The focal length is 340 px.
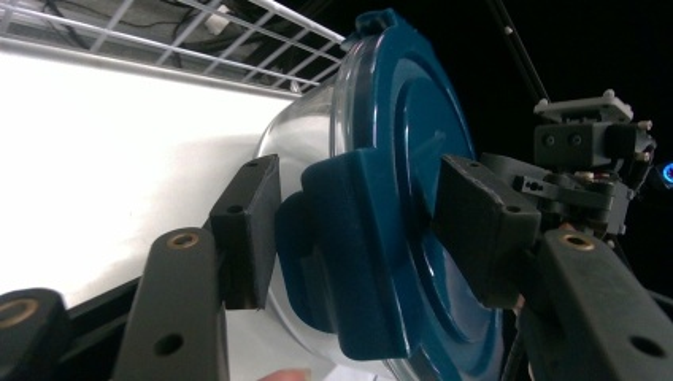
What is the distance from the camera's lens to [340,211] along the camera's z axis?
86 mm

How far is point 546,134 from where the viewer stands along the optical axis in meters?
0.243

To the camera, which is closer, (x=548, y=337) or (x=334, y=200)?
(x=548, y=337)

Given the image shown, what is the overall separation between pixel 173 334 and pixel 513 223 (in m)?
0.067

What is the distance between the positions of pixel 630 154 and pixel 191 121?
251 millimetres

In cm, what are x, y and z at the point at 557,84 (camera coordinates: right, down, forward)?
(69.6, -32.8, 106.4)

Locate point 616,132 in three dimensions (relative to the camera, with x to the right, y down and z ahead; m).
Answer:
(0.176, -0.036, 0.213)

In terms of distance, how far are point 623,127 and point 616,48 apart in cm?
107.2

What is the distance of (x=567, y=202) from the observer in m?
0.202

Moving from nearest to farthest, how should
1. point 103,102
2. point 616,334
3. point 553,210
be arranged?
point 616,334 → point 103,102 → point 553,210

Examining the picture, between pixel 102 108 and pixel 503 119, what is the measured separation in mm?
1236

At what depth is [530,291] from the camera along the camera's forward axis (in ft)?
0.231

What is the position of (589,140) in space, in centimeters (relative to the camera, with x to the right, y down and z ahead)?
(16.1, -3.1, 21.6)

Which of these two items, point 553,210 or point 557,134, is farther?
point 557,134

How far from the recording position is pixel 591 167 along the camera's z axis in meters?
0.221

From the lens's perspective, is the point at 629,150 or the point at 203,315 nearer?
the point at 203,315

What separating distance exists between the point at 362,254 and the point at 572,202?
17.8cm

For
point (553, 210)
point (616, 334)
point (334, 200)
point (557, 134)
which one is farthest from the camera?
point (557, 134)

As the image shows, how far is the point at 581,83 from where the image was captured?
1.036m

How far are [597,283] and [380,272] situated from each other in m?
0.043

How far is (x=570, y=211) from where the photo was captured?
0.210 metres

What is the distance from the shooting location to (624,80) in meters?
0.989

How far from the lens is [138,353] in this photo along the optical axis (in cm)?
4.6
